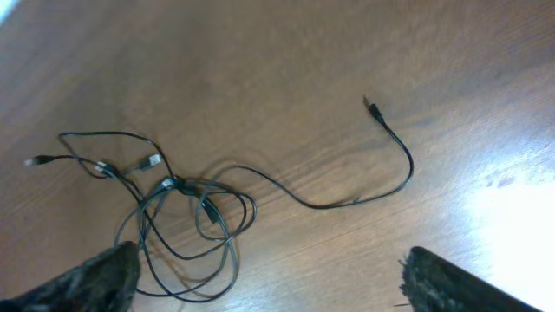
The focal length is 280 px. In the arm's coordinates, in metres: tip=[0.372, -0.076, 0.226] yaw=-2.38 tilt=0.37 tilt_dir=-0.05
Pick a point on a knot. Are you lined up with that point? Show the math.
Knot: at (186, 187)
Going straight down, the gripper lands at: (329, 153)
Offset right in the picture ≈ -0.188 m
Offset up in the picture ≈ -0.056 m
Picture right, in the arm's axes = (cos(yaw), sin(yaw)) = (cos(-2.38), sin(-2.38)) = (-0.724, -0.690)
Picture up, in the arm's axes = (-sin(yaw), cos(yaw)) = (0.690, -0.724)
Move = offset right × picture right + offset up × picture up = -0.188 × (-0.724, -0.690) + (-0.056) × (0.690, -0.724) = (0.097, 0.170) m
Target = tip + move = (0.372, -0.076) + (0.097, 0.170) = (0.469, 0.094) m
Distance to move = √(0.097² + 0.170²) = 0.196 m
Lined up (within 0.02 m)? 0.196 ≥ 0.02, so no
